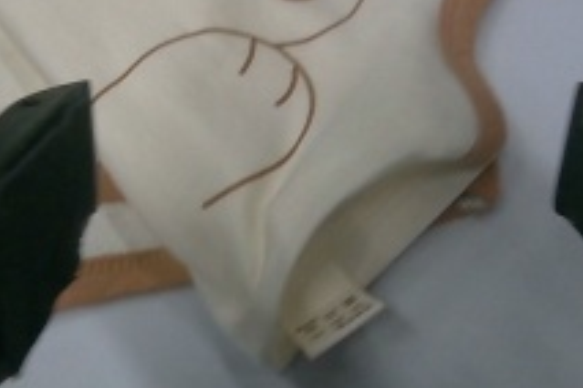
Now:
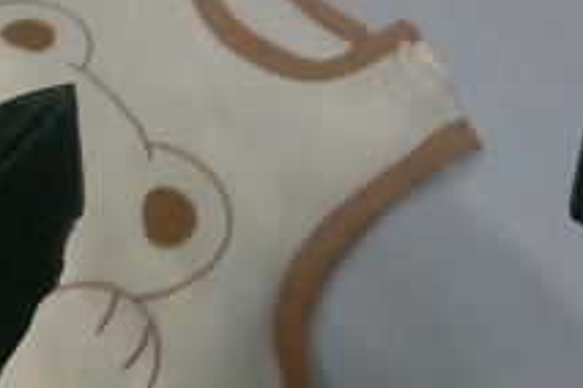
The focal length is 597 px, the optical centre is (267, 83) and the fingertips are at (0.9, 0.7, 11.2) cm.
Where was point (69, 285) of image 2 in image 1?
[202, 31]
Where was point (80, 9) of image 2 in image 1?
out of view
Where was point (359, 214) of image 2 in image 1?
out of view
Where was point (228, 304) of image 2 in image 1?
[380, 42]
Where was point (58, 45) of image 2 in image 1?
out of view
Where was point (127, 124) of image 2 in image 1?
out of view
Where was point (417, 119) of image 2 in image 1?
out of view
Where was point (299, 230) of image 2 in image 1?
out of view
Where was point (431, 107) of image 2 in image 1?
out of view
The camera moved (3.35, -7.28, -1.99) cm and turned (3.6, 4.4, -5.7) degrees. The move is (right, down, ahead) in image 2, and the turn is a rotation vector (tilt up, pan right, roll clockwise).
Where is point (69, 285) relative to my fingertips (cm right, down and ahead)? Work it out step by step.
Same point in image 1: (202, 31)
Lens distortion: small
With the camera's turn undone = (202, 31) rotated by (-3.6, -4.4, 5.7) degrees = (159, 60)
Parallax in y = 60 - 285 = -225 px
Pixels from centre = 60 - 83 = -23 px
Depth = (focal length × move down - pixels from centre × move ahead) / parallax = (597 × (-7.28) - (-23) × (-1.99)) / (-225) = (-4346.16 - 45.77) / (-225) = -4391.93 / (-225) = 19.5 cm
Right of the camera = (x - centre x) × depth / focal length = (69 - 267) × 19.5 / 597 = -6.5 cm
Down from the camera = (y - centre y) × depth / focal length = (285 - 83) × 19.5 / 597 = 6.6 cm
From the fingertips = (right, down, depth) - fingertips = (-6.5, 6.6, 19.5) - (0.9, 0.7, 11.2) = (-7.4, 5.9, 8.3) cm
Between the fingers? no
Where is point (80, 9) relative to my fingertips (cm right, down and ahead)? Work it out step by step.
Same point in image 1: out of view, so can't triangulate
Depth by eye ≈ 28.2 cm
Right of the camera = (x - centre x) × depth / focal length = (80 - 267) × 28.2 / 597 = -8.8 cm
Down from the camera = (y - centre y) × depth / focal length = (9 - 83) × 28.2 / 597 = -3.5 cm
From the fingertips = (right, down, depth) - fingertips = (-8.8, -3.5, 28.2) - (0.9, 0.7, 11.2) = (-9.7, -4.2, 17.0) cm
Between the fingers? no
